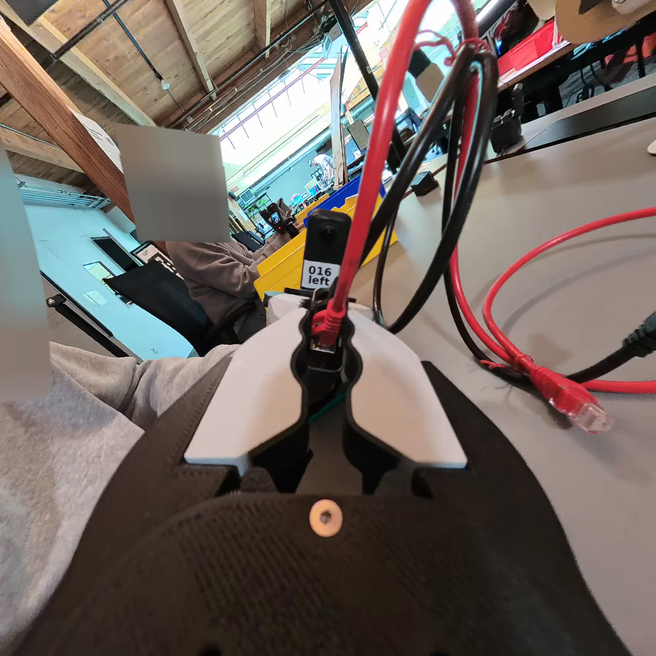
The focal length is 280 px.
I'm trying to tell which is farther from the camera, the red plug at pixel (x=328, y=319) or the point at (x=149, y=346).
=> point at (x=149, y=346)
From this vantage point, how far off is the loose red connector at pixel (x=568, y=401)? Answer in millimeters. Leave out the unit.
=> 132
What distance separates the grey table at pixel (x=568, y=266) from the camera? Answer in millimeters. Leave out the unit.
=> 229
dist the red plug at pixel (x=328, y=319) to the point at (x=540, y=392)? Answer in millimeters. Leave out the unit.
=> 128
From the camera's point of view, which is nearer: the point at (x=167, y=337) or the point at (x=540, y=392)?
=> point at (x=540, y=392)
